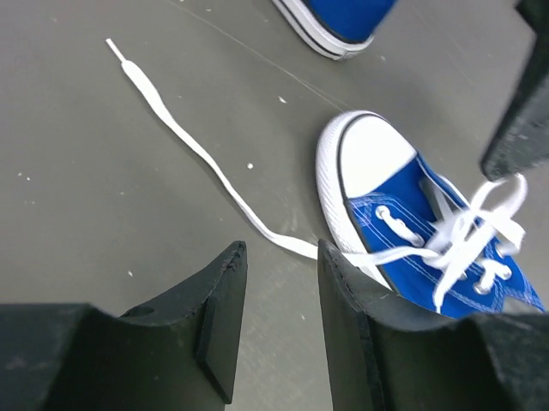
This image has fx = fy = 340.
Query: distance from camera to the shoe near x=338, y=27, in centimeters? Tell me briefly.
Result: Looks like 25 centimeters.
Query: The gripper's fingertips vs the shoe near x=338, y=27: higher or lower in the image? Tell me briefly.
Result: The gripper's fingertips are lower in the image.
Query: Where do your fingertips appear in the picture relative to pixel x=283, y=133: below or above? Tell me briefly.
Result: In the picture, the fingertips are below pixel x=283, y=133.
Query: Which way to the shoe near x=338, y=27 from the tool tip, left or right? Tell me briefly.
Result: From what I can see, right.
